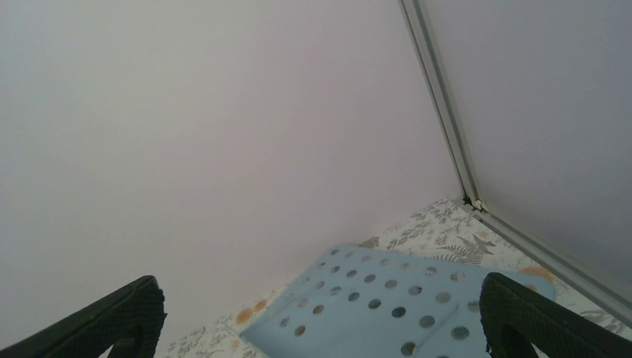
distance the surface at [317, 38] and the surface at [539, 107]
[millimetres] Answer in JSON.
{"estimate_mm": 344}
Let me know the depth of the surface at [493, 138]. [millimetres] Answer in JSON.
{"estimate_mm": 519}
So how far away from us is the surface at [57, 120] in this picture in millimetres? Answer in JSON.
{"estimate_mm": 506}
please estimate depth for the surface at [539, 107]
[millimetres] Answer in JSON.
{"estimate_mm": 394}
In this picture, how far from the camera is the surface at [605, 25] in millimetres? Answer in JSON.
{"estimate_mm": 282}
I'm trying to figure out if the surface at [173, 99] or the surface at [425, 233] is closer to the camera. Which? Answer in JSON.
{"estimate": "surface at [173, 99]"}
